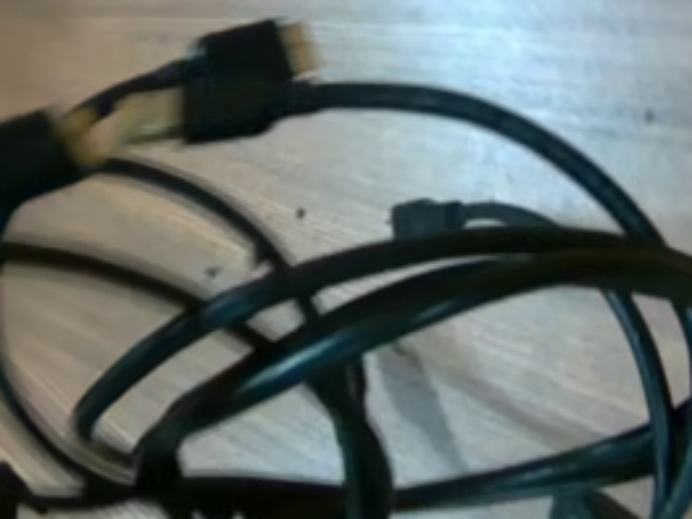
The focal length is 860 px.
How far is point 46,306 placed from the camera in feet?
1.776

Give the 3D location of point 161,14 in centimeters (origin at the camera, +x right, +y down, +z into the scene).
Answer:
(-10.4, -13.8, 46.8)

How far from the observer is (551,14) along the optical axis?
0.322 metres

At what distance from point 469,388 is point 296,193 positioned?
4.89 inches

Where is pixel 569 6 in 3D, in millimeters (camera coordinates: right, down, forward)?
(83, -94, 318)

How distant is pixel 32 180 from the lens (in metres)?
0.151

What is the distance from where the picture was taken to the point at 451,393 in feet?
1.153

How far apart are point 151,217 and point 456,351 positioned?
20.6 centimetres

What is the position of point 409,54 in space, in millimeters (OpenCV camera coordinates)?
(26, -88, 363)

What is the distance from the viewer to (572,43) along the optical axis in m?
0.317

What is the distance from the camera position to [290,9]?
0.407 metres

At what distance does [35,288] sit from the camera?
548 millimetres

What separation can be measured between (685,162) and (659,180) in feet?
0.034

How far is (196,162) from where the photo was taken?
0.450 meters

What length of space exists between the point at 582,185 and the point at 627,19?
0.201ft

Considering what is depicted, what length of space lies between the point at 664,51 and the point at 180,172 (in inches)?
10.12

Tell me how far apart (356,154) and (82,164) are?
0.233 metres

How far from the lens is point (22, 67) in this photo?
56.3 cm
